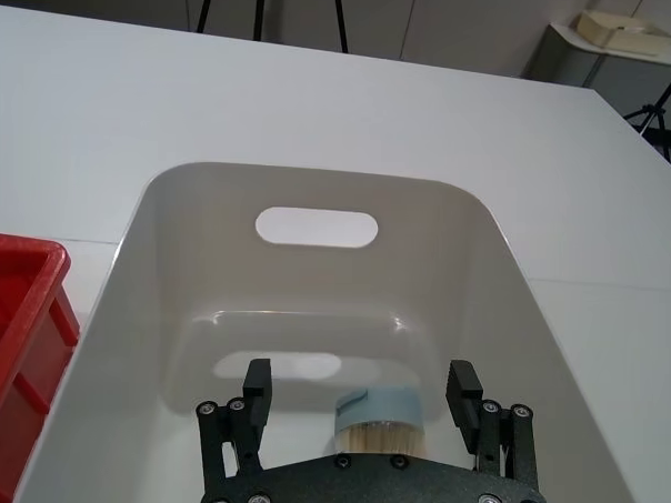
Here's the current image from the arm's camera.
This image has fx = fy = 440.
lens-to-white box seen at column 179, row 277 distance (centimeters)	32.1
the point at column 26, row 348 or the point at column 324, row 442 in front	point at column 26, row 348
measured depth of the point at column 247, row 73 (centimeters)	68.0
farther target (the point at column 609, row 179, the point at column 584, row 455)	point at column 609, row 179
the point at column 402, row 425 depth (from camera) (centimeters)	23.5
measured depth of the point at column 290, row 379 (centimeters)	31.6
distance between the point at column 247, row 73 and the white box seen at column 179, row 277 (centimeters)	46.5
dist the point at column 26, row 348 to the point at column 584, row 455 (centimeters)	26.3
